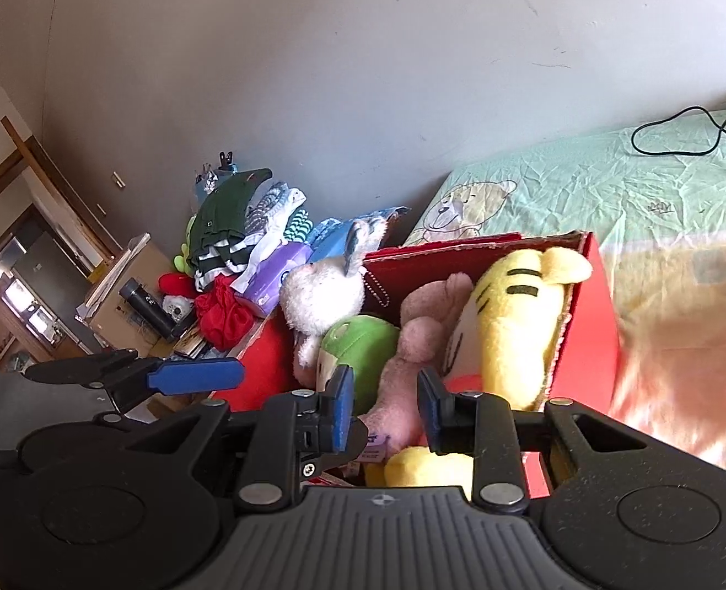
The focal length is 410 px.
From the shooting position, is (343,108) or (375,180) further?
(375,180)

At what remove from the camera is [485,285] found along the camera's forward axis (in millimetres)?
217

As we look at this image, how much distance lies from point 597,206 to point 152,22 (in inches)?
41.97

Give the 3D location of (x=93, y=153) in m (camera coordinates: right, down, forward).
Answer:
(-1.259, -0.630, 1.521)

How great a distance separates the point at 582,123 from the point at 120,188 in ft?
6.076

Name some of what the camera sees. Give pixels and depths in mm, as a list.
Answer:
- red cardboard box (599, 313): 228 mm
- pink-brown bear (423, 324): 258 mm
- white rabbit (323, 296): 335 mm
- green plush (362, 341): 301 mm
- yellow tiger (516, 313): 189 mm

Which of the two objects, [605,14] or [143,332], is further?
[143,332]

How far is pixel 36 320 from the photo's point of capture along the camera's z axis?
10.397ft

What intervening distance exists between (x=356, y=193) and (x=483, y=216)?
423 millimetres

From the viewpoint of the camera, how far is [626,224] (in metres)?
0.371

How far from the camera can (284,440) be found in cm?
7.5

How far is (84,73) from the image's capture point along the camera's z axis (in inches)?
42.43

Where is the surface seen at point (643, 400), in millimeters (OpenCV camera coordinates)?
(203, 81, 242)

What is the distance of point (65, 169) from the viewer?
189.9cm

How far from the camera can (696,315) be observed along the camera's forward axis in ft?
0.828

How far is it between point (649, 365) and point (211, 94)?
40.41 inches

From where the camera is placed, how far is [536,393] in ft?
0.548

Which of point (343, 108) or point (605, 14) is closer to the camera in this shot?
point (605, 14)
